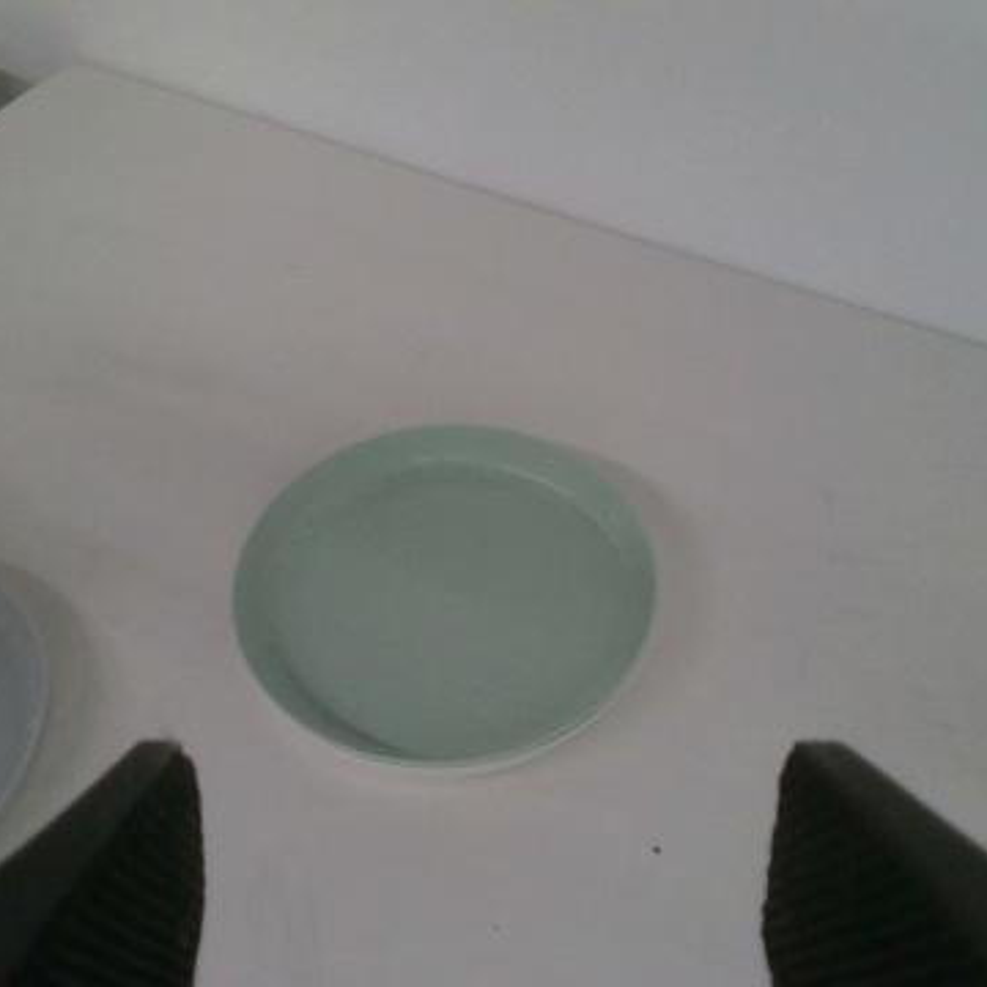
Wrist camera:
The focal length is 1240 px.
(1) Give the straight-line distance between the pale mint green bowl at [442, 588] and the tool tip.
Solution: 43.5 centimetres.
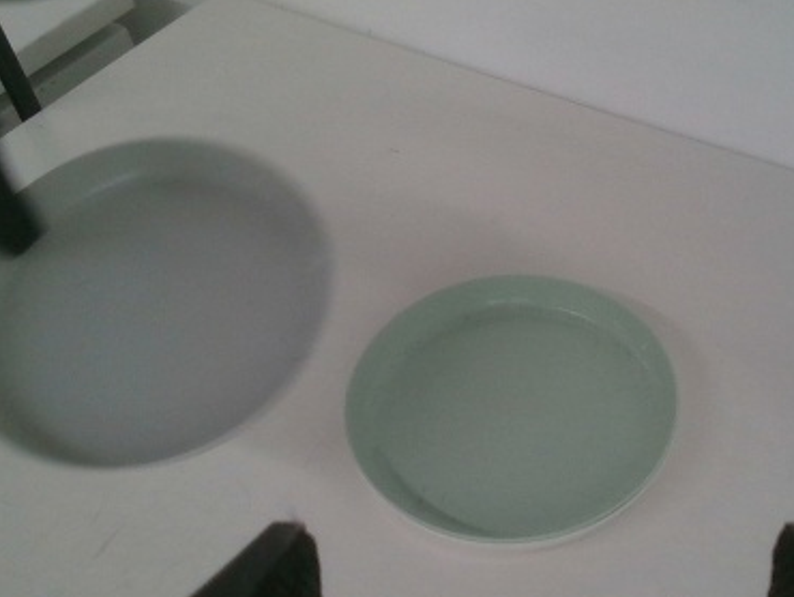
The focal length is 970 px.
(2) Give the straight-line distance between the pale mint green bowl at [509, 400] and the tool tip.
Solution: 43.7 centimetres.
